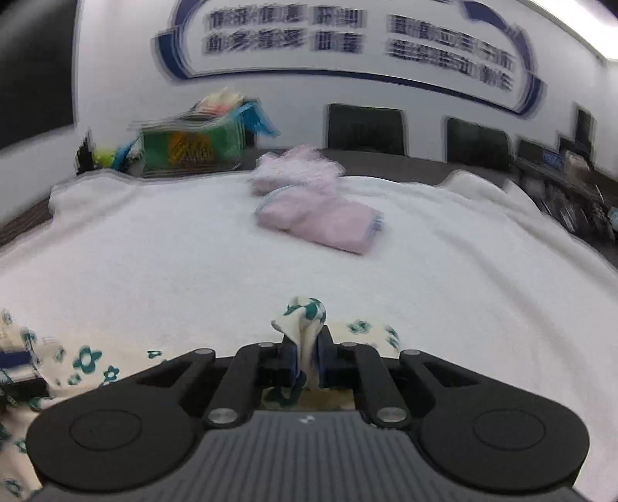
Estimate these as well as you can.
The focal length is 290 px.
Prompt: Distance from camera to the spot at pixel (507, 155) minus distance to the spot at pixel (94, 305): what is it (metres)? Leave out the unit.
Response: 1.159

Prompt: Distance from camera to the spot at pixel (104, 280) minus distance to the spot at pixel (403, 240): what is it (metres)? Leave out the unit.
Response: -0.110

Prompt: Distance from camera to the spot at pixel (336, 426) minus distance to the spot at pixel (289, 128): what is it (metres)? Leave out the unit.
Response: -2.400

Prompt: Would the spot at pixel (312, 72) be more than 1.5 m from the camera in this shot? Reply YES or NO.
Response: YES

